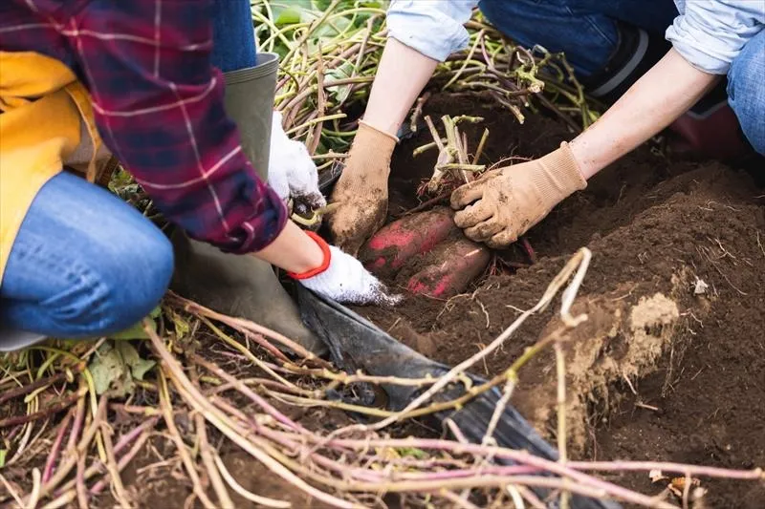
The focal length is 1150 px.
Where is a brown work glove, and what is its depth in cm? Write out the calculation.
Pixel: (515, 197)
Edge pixels: (457, 225), (577, 165)
Apparent span = √((577 - 457)² + (225 - 165)²) = 134 px
Physical span ≈ 16.8 cm
Depth = focal length × physical span / apparent span = 1150 × 16.8 / 134 = 144.2 cm
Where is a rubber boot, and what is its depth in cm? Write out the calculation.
Pixel: (243, 271)
Edge pixels: (243, 317), (260, 53)
Apparent span = √((260 - 243)² + (317 - 53)²) = 265 px
Physical span ≈ 30.1 cm
Depth = focal length × physical span / apparent span = 1150 × 30.1 / 265 = 130.6 cm
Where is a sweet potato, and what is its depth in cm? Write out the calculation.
Pixel: (406, 240)
Edge pixels: (363, 263), (452, 215)
Apparent span = √((452 - 363)² + (263 - 215)²) = 101 px
Physical span ≈ 12.7 cm
Depth = focal length × physical span / apparent span = 1150 × 12.7 / 101 = 144.6 cm
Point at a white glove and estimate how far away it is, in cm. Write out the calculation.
Pixel: (344, 279)
Edge pixels: (290, 273), (396, 303)
Apparent span = √((396 - 290)² + (303 - 273)²) = 110 px
Physical span ≈ 12.7 cm
Depth = focal length × physical span / apparent span = 1150 × 12.7 / 110 = 132.8 cm
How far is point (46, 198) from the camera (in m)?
1.14
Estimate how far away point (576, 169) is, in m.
1.46
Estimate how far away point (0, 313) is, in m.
1.18
